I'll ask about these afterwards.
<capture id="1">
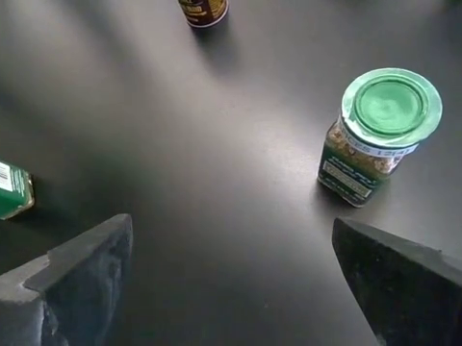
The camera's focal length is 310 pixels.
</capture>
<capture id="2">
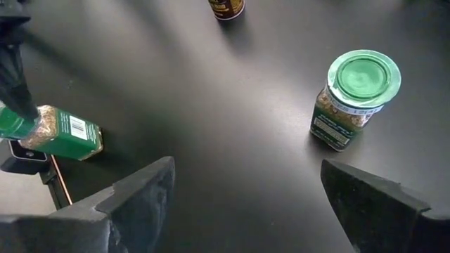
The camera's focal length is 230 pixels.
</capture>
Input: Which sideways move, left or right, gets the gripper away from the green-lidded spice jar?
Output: left
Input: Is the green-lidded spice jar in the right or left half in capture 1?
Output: right
